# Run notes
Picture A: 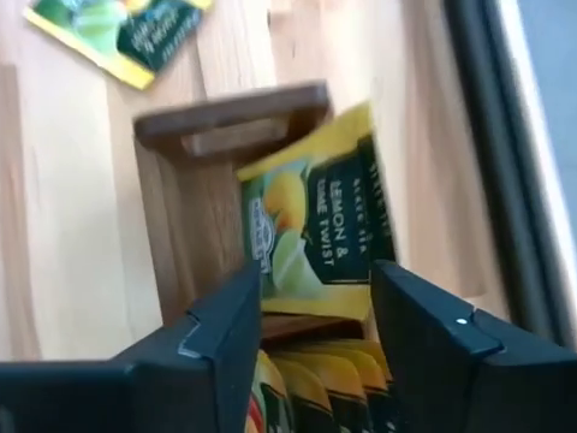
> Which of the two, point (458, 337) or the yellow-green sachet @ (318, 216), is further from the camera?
yellow-green sachet @ (318, 216)
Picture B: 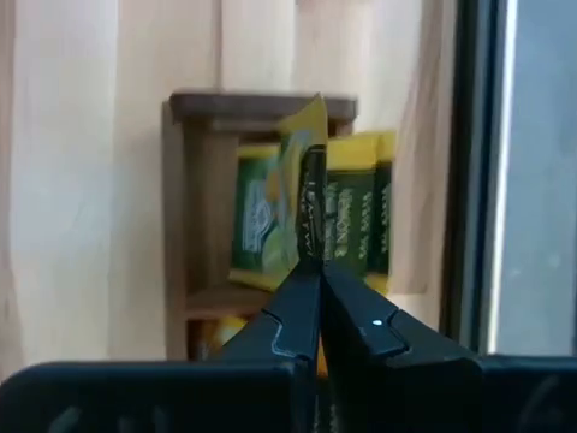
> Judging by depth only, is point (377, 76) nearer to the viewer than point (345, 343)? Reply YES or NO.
NO
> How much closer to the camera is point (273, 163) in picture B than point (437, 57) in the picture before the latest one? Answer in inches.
1.5
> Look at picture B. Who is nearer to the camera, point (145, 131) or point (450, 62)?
point (145, 131)
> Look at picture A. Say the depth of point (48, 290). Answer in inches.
7.3
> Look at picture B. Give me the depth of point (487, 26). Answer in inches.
8.5
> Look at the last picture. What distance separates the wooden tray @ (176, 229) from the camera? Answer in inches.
7.8
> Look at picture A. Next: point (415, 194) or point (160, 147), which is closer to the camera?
point (160, 147)
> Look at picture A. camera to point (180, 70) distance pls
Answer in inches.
8.0
